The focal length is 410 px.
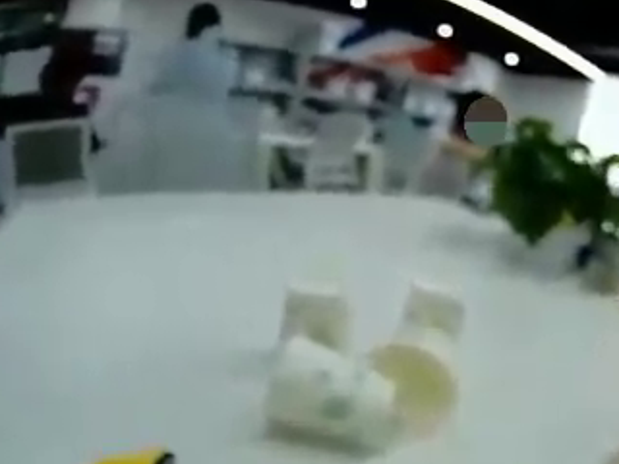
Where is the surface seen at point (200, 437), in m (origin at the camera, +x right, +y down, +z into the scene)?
(-0.087, 0.146, 0.270)

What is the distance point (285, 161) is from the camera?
2.996m

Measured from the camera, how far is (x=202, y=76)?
2125mm

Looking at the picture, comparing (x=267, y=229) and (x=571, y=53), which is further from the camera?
(x=571, y=53)

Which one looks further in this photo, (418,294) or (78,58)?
(78,58)

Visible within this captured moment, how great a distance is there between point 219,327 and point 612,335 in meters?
0.541

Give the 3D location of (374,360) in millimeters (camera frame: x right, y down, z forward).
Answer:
(48, 97, 297)

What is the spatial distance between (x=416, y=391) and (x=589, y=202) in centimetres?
60.1

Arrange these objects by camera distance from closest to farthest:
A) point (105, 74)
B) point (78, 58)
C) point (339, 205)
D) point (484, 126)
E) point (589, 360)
point (589, 360), point (339, 205), point (484, 126), point (78, 58), point (105, 74)

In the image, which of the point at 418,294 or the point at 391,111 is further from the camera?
the point at 391,111

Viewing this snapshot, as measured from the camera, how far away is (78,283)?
0.491 m

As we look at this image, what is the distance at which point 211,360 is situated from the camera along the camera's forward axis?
367 mm

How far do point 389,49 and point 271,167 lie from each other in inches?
137.21

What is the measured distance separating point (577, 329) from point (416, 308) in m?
0.307

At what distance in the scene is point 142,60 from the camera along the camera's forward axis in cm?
422.5

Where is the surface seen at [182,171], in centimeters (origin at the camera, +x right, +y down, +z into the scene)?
(-34.7, -16.8, 107.7)

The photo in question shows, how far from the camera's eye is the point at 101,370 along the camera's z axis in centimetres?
33.0

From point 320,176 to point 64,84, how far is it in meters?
1.956

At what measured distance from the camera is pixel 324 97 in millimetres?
5231

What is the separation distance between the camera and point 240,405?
12.26 inches

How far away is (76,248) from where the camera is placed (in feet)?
1.989

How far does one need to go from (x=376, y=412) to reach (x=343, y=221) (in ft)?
2.221

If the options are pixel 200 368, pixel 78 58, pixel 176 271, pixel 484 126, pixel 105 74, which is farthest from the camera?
pixel 105 74
